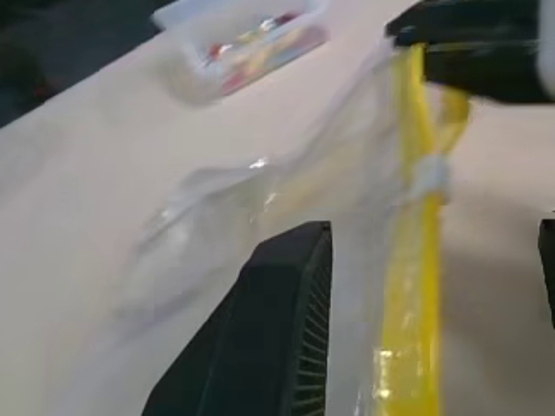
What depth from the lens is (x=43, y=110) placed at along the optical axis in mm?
572

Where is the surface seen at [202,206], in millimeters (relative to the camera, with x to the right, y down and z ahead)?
(-33, -1, 319)

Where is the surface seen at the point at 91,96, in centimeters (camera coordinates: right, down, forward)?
(-14.4, -8.7, 55.2)

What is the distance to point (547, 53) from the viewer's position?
7.5cm

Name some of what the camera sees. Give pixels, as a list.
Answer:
- clear plastic bag (340, 202)

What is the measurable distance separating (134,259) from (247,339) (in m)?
0.251

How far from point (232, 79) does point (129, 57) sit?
183mm

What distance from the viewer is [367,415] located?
91 mm

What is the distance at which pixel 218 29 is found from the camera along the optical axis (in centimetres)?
51.6

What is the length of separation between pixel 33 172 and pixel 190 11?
156 mm

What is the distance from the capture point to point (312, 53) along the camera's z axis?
0.449m

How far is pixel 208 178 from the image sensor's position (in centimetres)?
34.6

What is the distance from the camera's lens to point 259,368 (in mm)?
66

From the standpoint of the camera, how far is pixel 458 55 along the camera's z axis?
0.142 metres
